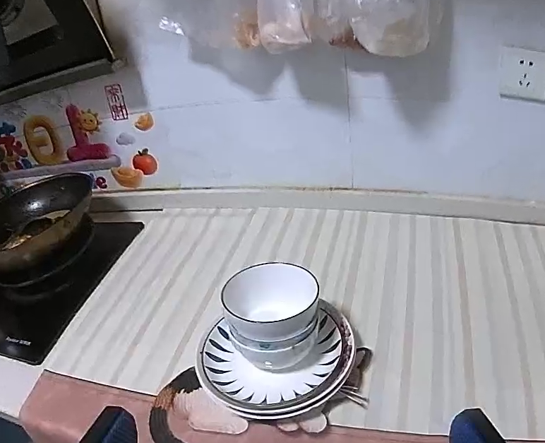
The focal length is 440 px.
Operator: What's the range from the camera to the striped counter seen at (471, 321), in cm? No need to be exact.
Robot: 58
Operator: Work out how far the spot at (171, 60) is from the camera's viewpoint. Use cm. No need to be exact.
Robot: 80
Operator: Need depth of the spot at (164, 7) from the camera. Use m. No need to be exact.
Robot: 0.74
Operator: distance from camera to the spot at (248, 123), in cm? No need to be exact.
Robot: 84
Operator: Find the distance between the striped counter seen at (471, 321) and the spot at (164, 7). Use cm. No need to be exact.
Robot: 75
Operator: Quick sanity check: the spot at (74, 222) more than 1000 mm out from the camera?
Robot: nope
